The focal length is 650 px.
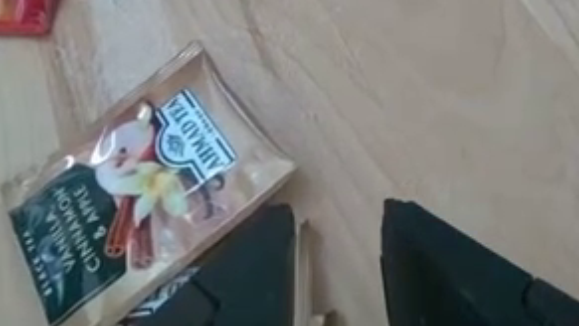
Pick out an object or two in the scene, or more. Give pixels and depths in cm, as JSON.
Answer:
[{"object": "green sachet", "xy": [136, 209], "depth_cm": 17.5}]

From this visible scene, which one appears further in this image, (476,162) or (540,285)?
(476,162)

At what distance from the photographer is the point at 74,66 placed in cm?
21.1

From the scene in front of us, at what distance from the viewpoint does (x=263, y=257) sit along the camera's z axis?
3.28 inches

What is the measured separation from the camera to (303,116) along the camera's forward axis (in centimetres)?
17.9

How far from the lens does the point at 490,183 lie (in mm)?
158

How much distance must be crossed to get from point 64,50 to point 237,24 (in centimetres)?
6.3

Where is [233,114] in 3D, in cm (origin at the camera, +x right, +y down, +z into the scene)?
(-1.6, -1.4, 18.1)

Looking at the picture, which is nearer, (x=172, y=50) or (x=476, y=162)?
(x=476, y=162)

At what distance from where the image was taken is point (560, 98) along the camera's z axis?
0.525 feet

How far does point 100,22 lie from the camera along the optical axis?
215 mm

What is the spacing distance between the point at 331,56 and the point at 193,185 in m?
0.053

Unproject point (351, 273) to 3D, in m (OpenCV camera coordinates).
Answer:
(0.015, 0.026, 0.160)

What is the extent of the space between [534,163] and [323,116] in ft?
0.181

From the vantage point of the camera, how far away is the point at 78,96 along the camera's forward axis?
0.675 feet

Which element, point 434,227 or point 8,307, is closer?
point 434,227

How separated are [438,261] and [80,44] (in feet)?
0.547

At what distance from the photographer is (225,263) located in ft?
0.268
